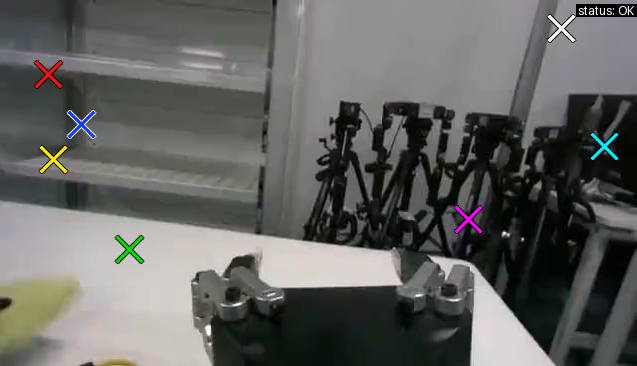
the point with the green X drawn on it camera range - 0.5 m
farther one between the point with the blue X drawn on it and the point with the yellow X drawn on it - the point with the blue X drawn on it
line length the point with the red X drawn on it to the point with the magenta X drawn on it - 1.7 m
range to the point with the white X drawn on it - 1.5 m
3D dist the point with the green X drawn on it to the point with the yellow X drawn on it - 1.0 m
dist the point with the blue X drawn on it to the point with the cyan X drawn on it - 2.1 m
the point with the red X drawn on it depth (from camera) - 1.3 m
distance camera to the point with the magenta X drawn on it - 1.2 m
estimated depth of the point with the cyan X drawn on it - 1.2 m
